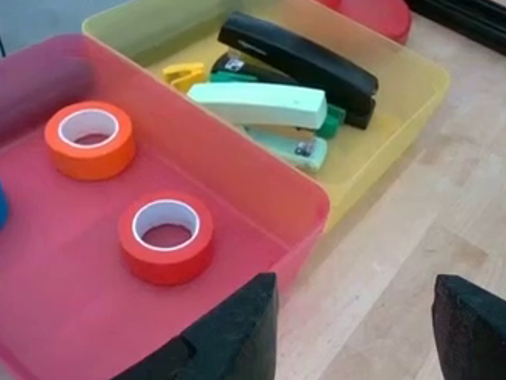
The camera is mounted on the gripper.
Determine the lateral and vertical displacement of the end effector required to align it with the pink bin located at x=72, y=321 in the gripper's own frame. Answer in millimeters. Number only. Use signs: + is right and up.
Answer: -155, -117
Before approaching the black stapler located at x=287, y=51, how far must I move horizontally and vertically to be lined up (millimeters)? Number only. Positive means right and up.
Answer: -27, +33
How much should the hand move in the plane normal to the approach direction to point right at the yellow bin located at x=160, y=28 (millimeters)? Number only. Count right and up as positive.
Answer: -147, +51
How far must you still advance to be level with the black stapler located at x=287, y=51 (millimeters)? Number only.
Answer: 349
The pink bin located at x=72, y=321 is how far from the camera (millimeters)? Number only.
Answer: 304
